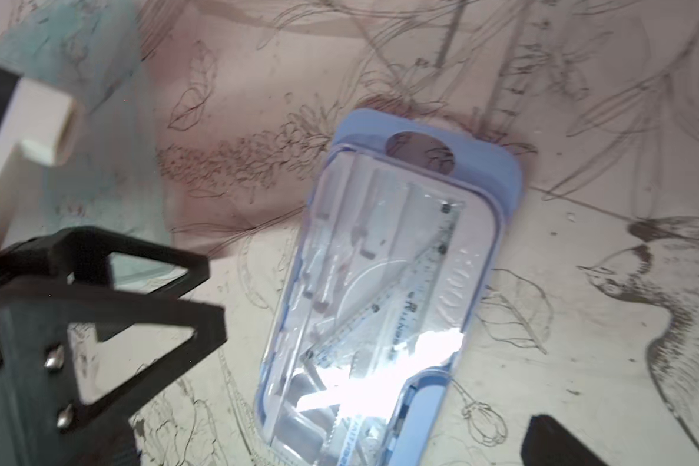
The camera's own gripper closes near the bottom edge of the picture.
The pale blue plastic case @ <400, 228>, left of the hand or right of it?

right

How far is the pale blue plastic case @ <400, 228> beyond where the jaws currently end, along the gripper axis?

12.6 cm

